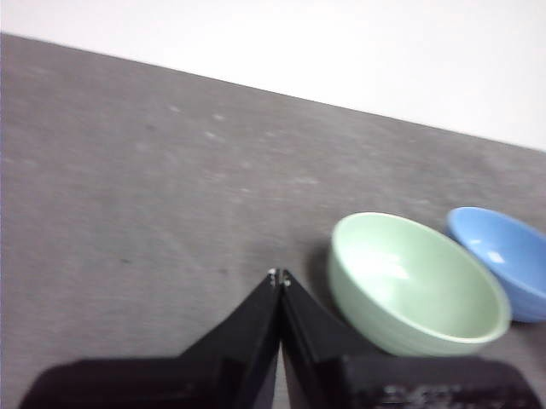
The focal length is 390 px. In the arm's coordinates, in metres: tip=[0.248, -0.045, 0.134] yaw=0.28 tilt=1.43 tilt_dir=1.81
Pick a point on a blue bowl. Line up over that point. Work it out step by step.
Blue bowl: pixel (505, 256)
Going straight down, the gripper lands: below the image
Error right in the image ≈ 0.288 m
Error up in the image ≈ 0.244 m
Image right, in the arm's axes = (cos(yaw), sin(yaw)) = (cos(0.28), sin(0.28)) = (0.961, 0.276)
Image up, in the arm's axes = (-sin(yaw), cos(yaw)) = (-0.276, 0.961)
Move = error right · image right + error up · image up = 0.288 · (0.961, 0.276) + 0.244 · (-0.276, 0.961) = (0.209, 0.314) m
New position = tip + move = (0.248, -0.045) + (0.209, 0.314) = (0.457, 0.269) m
Distance to move = √(0.209² + 0.314²) = 0.377 m
Lined up to begin with (within 0.02 m)? 0.377 ≥ 0.02, so no
